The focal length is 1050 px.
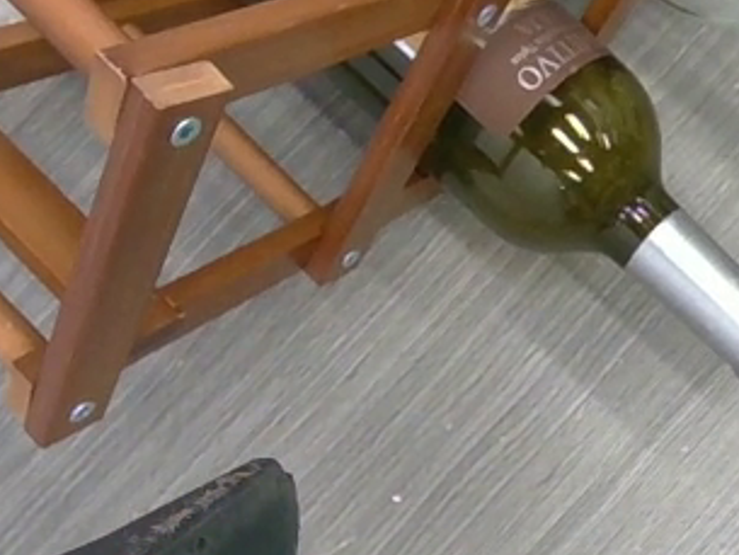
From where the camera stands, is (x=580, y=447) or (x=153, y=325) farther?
(x=580, y=447)

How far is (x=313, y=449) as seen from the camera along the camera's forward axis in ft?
1.462

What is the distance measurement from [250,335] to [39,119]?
13.2 cm

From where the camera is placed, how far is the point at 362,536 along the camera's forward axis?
1.426 ft

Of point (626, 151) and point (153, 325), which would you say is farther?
point (626, 151)

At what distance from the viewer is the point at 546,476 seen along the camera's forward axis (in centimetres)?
42.2

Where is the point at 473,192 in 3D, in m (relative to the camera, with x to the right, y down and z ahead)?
(0.036, -0.028, 0.355)

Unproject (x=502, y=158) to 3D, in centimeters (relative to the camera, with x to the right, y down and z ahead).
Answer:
(4.4, -3.8, 34.2)

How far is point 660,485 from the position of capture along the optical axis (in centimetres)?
41.0

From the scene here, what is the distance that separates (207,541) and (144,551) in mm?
11

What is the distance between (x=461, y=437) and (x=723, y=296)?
0.141m

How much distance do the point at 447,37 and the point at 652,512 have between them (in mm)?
216

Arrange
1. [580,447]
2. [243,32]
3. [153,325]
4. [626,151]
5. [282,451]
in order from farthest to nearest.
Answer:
1. [282,451]
2. [580,447]
3. [626,151]
4. [153,325]
5. [243,32]

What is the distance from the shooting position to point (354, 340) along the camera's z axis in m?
0.450

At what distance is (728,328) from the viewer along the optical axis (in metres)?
0.330

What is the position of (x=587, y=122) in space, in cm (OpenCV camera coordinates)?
(7.1, -5.1, 33.8)

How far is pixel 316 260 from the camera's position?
1.197ft

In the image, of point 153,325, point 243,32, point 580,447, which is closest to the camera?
point 243,32

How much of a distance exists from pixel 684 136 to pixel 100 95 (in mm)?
274

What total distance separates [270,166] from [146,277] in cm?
11.3

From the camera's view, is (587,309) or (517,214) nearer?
(517,214)

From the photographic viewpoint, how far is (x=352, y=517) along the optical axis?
0.437m

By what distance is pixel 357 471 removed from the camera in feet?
1.443
